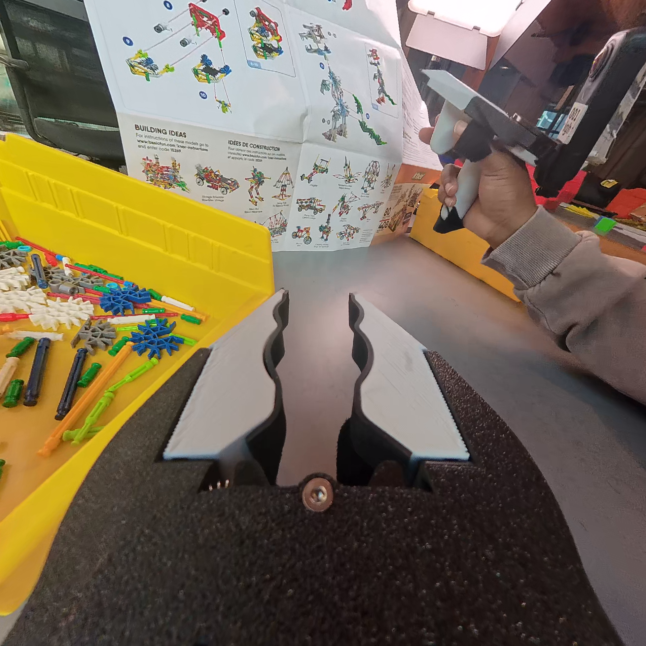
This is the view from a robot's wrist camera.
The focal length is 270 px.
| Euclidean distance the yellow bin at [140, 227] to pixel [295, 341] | 17.1 cm |
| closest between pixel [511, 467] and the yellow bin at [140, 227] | pixel [511, 467] |
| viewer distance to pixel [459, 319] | 38.4 cm |
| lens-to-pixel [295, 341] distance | 27.1 cm |
